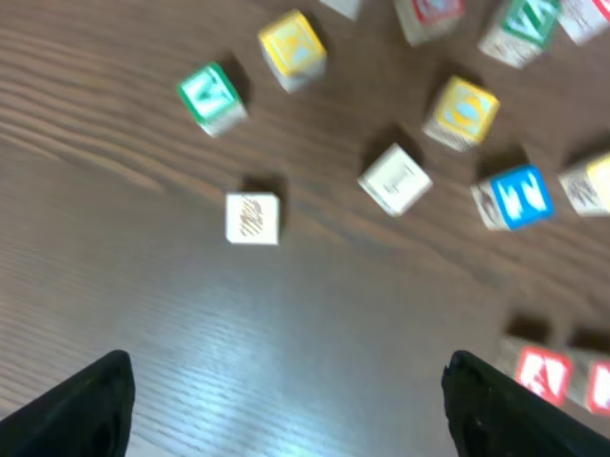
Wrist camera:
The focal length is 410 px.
[request] Depth reading at point (234, 103)? Answer in centimetres. Tell me briefly.
[reply] It's about 25.4 centimetres away.
[request] If you measured straight from point (122, 281) to point (215, 95) with a ruler, what would you get? Answer in centimetres. Tell me briefly.
[reply] About 14.3 centimetres, straight-line.
[request] Are the camera and point (295, 425) separated by more than 20 centimetres?
[reply] Yes
[request] is point (150, 274) further away than 10 centimetres from cam
[reply] Yes
[request] Where along the depth axis is point (465, 405), counting from the camera? Answer in centimetres. Tell me briefly.
[reply] It's roughly 8.2 centimetres from the lens.
[request] What is the distance between the camera and point (122, 281)? Answer in centimetres. Tell me briefly.
[reply] That's 28.4 centimetres.
[request] camera to point (215, 95) distance pls
Answer in centimetres. Tell me briefly.
[reply] Approximately 25.3 centimetres.
[request] How far from point (465, 405) is point (36, 363)? Answer in centimetres. Tell me briefly.
[reply] It's about 30.8 centimetres.
